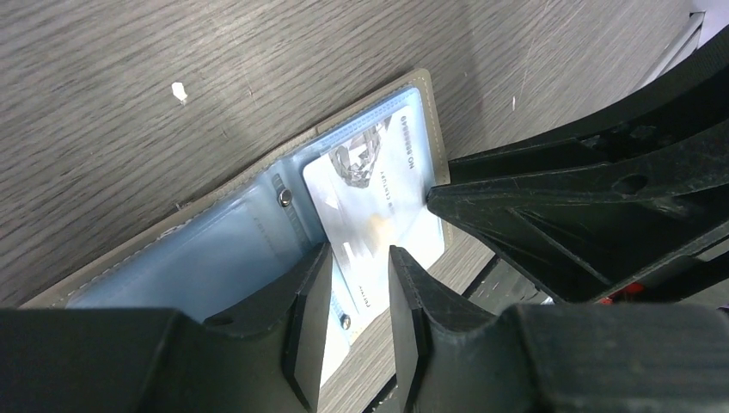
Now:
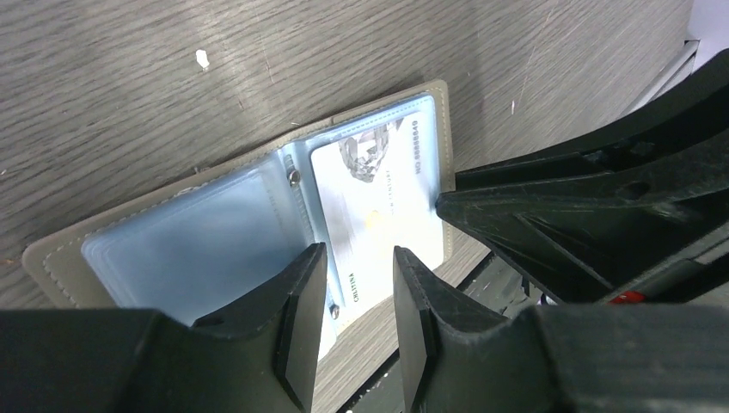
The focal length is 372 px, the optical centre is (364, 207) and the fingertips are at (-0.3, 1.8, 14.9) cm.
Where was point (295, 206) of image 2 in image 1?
[288, 227]
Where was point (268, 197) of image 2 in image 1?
[256, 225]
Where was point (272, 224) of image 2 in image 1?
[263, 252]
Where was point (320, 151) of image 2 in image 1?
[310, 166]
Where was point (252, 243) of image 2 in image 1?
[243, 275]
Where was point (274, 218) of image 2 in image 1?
[265, 246]
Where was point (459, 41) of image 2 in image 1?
[454, 41]
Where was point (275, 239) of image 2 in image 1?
[269, 265]
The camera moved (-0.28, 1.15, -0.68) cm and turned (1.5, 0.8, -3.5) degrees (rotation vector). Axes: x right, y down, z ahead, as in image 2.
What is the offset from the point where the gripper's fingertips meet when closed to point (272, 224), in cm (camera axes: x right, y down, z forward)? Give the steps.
In image 1: (263, 252)
Lens distortion: small
With the camera's turn undone = (263, 252) rotated by (-1.5, -0.8, 3.5) degrees = (254, 256)
Parallax in y = 256 - 224 = 32 px
Pixels from centre = 256 - 207 = 49 px
Depth = (focal length × move down - pixels from centre × move ahead) / parallax = (372 × 1.15 - 49 × (-0.68)) / 32 = (427.8 - (-33.32)) / 32 = 461.12 / 32 = 14.4 cm
Right of the camera = (x - centre x) × depth / focal length = (272 - 364) × 14.4 / 372 = -3.6 cm
Down from the camera = (y - centre y) × depth / focal length = (224 - 207) × 14.4 / 372 = 0.7 cm
From the fingertips = (right, down, depth) - fingertips = (-3.6, 0.7, 14.4) - (-0.3, 1.8, 14.9) = (-3.3, -1.1, -0.5) cm
Is that point where the fingertips would close? maybe
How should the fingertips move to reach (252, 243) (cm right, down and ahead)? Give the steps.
In image 1: (243, 275)
Lens distortion: small
With the camera's turn undone = (243, 275) rotated by (-1.5, -0.8, 3.5) degrees = (232, 278)
Parallax in y = 278 - 243 = 35 px
Pixels from centre = 278 - 207 = 71 px
Depth = (focal length × move down - pixels from centre × move ahead) / parallax = (372 × 1.15 - 71 × (-0.68)) / 35 = (427.8 - (-48.28)) / 35 = 476.08 / 35 = 13.6 cm
Right of the camera = (x - centre x) × depth / focal length = (252 - 364) × 13.6 / 372 = -4.1 cm
Down from the camera = (y - centre y) × depth / focal length = (243 - 207) × 13.6 / 372 = 1.3 cm
From the fingertips = (right, down, depth) - fingertips = (-4.1, 1.3, 13.6) - (-0.3, 1.8, 14.9) = (-3.8, -0.5, -1.3) cm
Is that point where the fingertips would close? maybe
